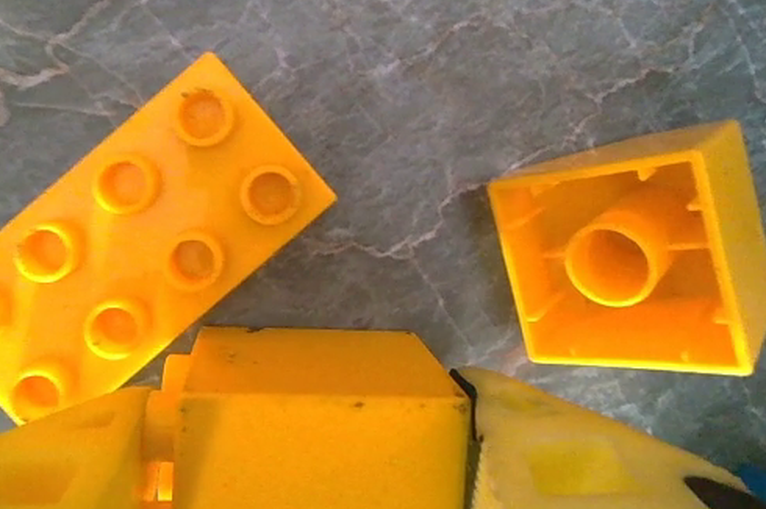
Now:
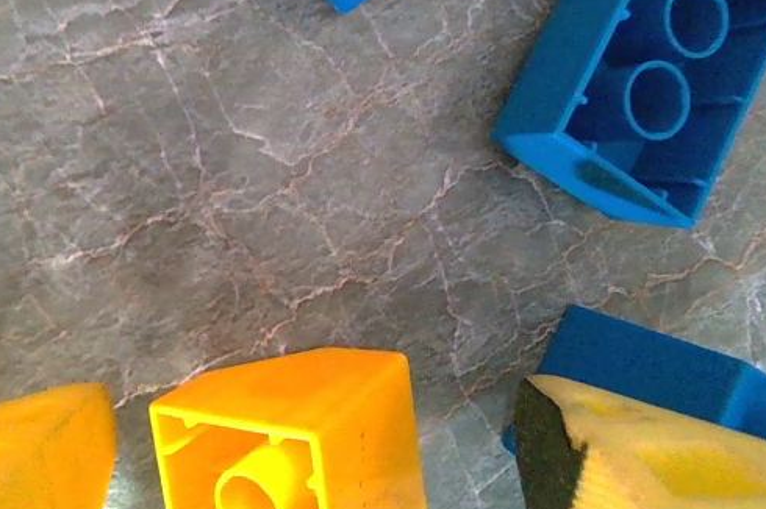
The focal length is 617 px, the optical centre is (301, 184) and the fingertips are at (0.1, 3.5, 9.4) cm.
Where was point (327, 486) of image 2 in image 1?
[714, 200]
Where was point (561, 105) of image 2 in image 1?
out of view
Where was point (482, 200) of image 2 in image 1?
out of view
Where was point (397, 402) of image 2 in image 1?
[741, 160]
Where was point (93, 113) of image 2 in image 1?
out of view
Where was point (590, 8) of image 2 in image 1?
out of view
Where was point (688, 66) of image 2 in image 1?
out of view
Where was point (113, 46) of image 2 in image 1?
out of view
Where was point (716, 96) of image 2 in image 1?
out of view
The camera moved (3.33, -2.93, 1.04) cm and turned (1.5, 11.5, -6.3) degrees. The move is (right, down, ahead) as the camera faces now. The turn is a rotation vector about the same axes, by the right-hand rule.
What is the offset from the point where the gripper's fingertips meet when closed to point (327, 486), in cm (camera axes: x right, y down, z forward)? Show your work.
Match in image 1: (714, 200)
Lens distortion: small
Without the rotation = (714, 200) rotated by (-1.5, -11.5, 6.3) degrees = (550, 248)
Parallax in y = 248 - 486 = -238 px
Pixels from centre = 248 - 184 = 64 px
Depth = (focal length * move down - pixels from centre * move ahead) / parallax = (617 * (-2.93) - 64 * 1.04) / (-238) = (-1807.81 - 66.56) / (-238) = -1874.37 / (-238) = 7.9 cm
Right of the camera = (x - centre x) * depth / focal length = (327 - 301) * 7.9 / 617 = 0.3 cm
Down from the camera = (y - centre y) * depth / focal length = (486 - 184) * 7.9 / 617 = 3.9 cm
From the fingertips = (right, down, depth) - fingertips = (0.3, 3.9, 7.9) - (0.1, 3.5, 9.4) = (0.2, 0.4, -1.5) cm
Between the fingers? yes
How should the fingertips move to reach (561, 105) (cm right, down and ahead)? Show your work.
Match in image 1: out of view, so can't triangulate
Depth by eye ≈ 9.7 cm
Right of the camera = (x - centre x) * depth / focal length = (561 - 301) * 9.7 / 617 = 4.1 cm
Down from the camera = (y - centre y) * depth / focal length = (105 - 184) * 9.7 / 617 = -1.2 cm
From the fingertips = (right, down, depth) - fingertips = (4.1, -1.2, 9.7) - (0.1, 3.5, 9.4) = (4.0, -4.7, 0.3) cm
Between the fingers? no
